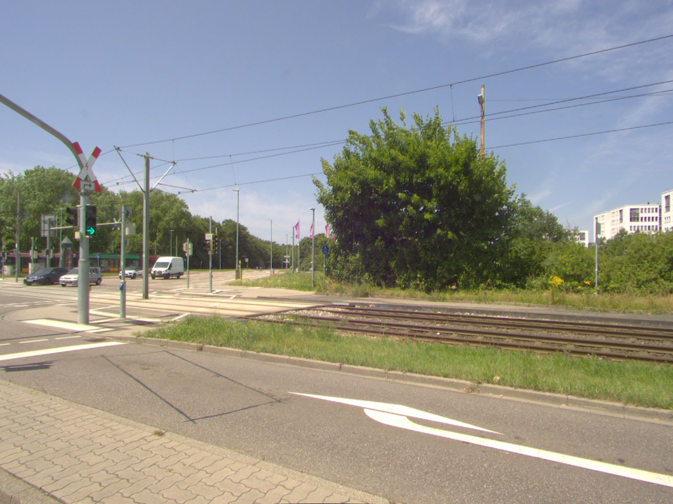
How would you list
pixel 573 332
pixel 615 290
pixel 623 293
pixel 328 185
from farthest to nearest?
pixel 328 185 > pixel 615 290 > pixel 623 293 > pixel 573 332

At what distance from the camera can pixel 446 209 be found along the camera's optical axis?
2302 centimetres

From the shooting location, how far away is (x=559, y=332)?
1174 cm

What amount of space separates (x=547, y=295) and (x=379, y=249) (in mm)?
9125

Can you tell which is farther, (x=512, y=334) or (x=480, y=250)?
(x=480, y=250)

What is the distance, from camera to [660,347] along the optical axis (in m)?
8.99

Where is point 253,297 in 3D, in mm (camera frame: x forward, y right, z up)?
(21648, -4360, -2305)

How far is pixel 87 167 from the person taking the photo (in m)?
11.2

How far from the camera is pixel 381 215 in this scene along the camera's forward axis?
80.1 ft

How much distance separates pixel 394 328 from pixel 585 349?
188 inches

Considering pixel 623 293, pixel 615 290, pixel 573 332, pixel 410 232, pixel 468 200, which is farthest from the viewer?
pixel 410 232

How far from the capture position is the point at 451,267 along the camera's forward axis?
75.9ft

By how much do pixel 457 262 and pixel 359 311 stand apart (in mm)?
8538

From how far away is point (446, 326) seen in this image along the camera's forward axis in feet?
41.0

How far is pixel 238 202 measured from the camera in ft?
129

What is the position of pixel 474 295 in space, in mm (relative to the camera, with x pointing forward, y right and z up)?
(21630, 7134, -2179)

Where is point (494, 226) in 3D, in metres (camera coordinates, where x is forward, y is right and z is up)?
(22.17, 8.37, 1.29)

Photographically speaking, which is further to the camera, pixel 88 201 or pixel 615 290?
pixel 88 201

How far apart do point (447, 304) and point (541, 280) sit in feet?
16.8

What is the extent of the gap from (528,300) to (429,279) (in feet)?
18.3

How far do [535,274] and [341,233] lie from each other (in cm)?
1162

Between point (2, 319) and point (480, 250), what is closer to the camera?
point (2, 319)

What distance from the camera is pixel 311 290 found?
27.6m
